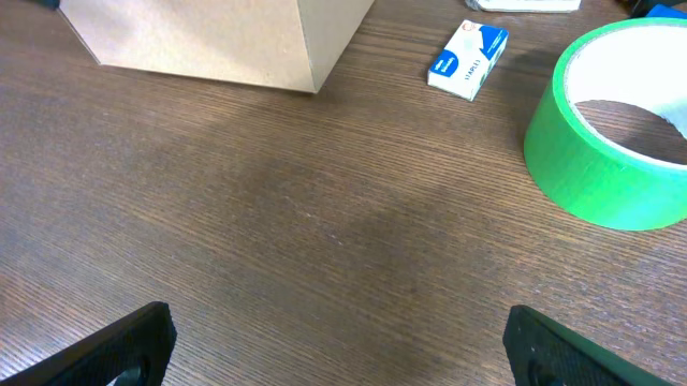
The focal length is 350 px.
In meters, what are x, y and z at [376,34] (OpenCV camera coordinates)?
(0.028, -0.121, 0.267)

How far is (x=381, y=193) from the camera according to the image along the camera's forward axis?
204 millimetres

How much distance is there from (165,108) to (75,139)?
0.08 metres

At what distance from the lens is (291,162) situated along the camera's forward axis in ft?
0.74

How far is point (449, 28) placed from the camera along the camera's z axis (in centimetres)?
25.7

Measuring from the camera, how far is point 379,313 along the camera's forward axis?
17.4 cm

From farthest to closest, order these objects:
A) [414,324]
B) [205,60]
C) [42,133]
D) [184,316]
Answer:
1. [42,133]
2. [205,60]
3. [184,316]
4. [414,324]

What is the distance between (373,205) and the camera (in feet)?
0.66

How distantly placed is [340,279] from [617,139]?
0.564 feet

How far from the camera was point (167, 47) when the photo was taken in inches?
9.23

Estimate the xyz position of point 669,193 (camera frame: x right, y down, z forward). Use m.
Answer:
(0.133, 0.001, 0.139)

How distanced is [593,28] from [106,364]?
0.31 m

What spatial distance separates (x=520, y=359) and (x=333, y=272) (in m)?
0.11

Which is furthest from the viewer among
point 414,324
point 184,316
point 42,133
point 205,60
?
point 42,133

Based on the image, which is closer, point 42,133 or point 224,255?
point 224,255

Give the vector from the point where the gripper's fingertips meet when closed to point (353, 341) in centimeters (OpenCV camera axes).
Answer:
(0.7, 3.8, 7.5)

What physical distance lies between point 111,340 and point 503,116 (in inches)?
8.62

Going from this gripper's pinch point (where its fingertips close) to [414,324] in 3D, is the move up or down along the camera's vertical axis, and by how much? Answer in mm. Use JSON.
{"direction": "down", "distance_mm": 30}

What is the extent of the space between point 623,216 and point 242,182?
0.21 meters

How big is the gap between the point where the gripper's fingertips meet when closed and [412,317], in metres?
0.09

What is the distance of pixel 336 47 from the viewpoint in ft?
0.79

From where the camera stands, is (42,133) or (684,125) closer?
(684,125)

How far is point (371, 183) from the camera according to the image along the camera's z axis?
20.8cm

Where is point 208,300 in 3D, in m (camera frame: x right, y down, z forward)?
(-0.073, 0.061, 0.193)

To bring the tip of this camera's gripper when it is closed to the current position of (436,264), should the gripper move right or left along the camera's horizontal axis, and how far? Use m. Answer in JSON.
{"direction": "right", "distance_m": 0.050}

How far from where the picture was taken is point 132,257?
0.21 m
